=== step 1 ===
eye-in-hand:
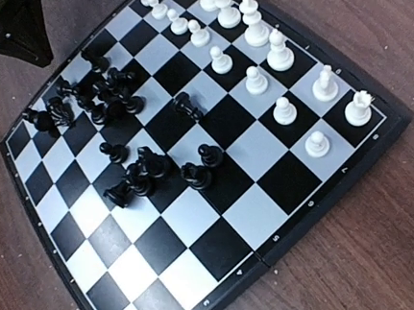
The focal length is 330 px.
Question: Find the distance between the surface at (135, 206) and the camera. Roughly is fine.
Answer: 0.24 meters

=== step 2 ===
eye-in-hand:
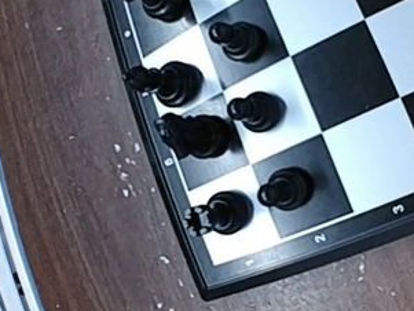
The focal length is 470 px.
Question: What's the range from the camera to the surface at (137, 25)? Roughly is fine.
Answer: 0.21 meters

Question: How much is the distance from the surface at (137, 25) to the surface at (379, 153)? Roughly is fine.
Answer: 0.12 meters

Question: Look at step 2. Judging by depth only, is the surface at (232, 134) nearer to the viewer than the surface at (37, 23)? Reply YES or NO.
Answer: YES

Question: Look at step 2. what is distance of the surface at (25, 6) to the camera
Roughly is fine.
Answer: 0.28 meters

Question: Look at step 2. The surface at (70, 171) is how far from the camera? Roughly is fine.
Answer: 0.26 meters

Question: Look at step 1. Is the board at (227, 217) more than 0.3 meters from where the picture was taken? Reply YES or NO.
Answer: NO

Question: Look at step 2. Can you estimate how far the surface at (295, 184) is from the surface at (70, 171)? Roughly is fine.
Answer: 0.14 meters

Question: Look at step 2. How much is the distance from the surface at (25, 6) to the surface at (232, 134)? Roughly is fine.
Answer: 0.18 meters

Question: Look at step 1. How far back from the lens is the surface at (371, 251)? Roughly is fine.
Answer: 0.19 meters

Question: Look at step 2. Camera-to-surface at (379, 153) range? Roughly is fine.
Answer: 0.16 meters

